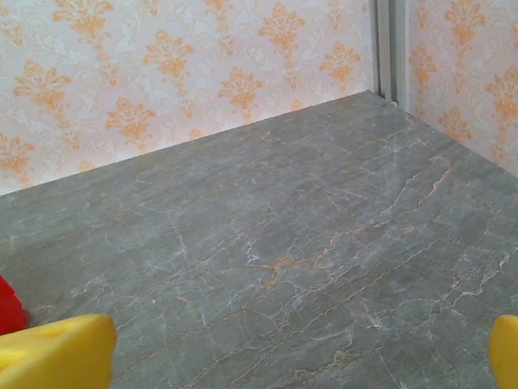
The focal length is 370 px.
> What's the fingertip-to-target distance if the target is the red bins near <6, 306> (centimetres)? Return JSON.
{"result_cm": 24.1}
